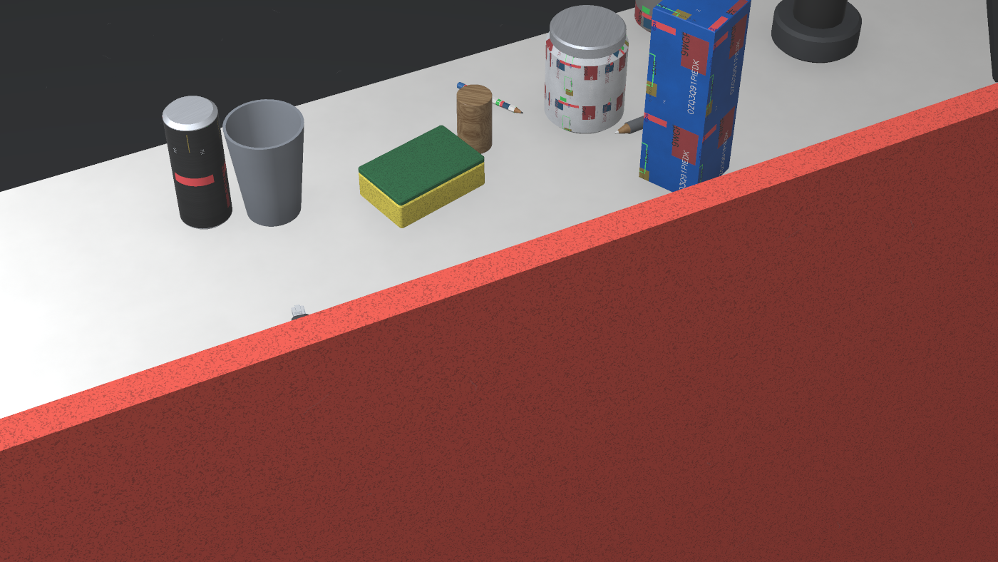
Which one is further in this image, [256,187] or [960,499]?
[256,187]

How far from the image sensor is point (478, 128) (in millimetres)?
1677

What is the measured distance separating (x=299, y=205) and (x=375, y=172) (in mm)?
85

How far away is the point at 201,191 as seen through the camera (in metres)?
1.574

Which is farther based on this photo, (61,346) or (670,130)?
(670,130)

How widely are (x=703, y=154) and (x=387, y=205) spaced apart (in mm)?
323

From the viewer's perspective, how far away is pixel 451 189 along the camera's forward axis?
1.631 m

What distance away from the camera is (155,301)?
1.539 m

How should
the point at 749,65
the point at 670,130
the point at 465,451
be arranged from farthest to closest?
the point at 749,65, the point at 670,130, the point at 465,451

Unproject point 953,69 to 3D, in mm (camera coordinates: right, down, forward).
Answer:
(516, -240, 1814)

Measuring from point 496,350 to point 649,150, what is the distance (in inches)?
31.62

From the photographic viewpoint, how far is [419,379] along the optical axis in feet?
2.815

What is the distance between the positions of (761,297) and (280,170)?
719 mm

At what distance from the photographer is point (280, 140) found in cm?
161.4

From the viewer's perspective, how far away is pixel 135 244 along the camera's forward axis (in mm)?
1597

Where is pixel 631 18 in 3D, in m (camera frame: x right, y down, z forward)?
(0.156, -0.309, 1.883)

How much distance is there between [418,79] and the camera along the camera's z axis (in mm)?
1796
